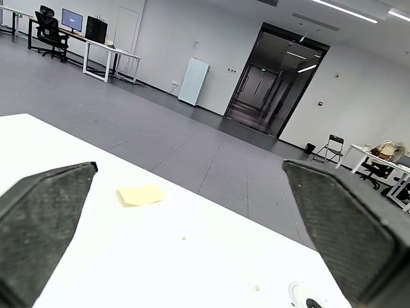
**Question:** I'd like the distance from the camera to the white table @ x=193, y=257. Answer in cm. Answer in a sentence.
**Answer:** Looking through the camera, the white table @ x=193, y=257 is about 29.7 centimetres away.

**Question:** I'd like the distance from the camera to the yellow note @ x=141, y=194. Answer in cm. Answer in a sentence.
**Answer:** Looking through the camera, the yellow note @ x=141, y=194 is about 38.1 centimetres away.

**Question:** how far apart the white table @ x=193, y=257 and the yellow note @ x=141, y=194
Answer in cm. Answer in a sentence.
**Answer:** The real-world distance between the white table @ x=193, y=257 and the yellow note @ x=141, y=194 is approximately 15.6 centimetres.

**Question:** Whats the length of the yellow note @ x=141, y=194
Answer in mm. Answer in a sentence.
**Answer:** End to end, the yellow note @ x=141, y=194 spans about 88 millimetres.

